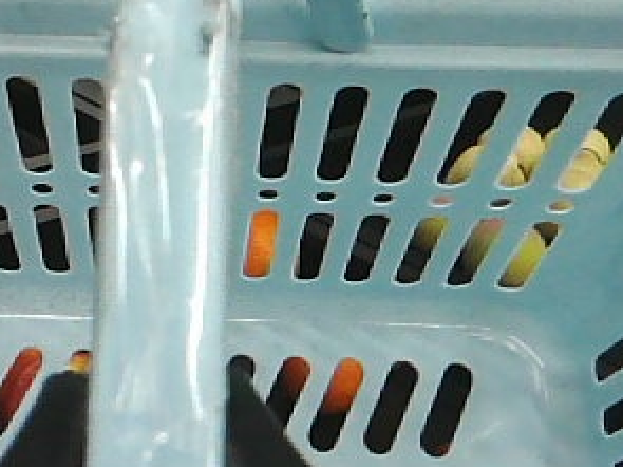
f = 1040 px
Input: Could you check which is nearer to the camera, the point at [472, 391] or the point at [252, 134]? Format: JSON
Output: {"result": "point at [252, 134]"}
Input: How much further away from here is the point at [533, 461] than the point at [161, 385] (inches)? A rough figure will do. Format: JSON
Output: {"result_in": 10}
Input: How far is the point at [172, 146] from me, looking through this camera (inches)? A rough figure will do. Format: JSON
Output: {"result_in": 4}
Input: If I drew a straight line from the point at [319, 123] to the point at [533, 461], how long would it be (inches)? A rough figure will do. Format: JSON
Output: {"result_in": 5}
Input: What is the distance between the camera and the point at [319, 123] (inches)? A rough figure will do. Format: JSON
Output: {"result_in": 11}
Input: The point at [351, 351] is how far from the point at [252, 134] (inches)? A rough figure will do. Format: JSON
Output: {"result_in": 4}
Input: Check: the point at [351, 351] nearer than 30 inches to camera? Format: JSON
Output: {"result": true}
